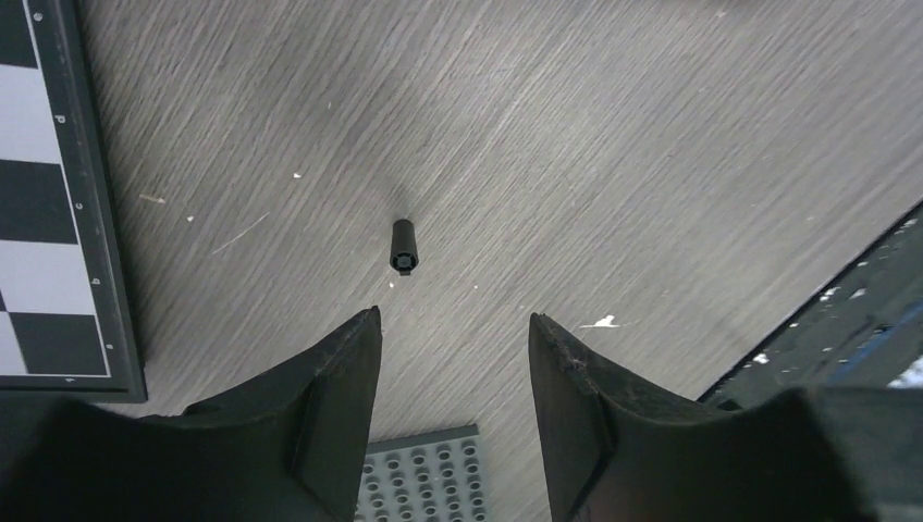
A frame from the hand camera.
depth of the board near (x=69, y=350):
223 millimeters
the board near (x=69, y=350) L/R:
left
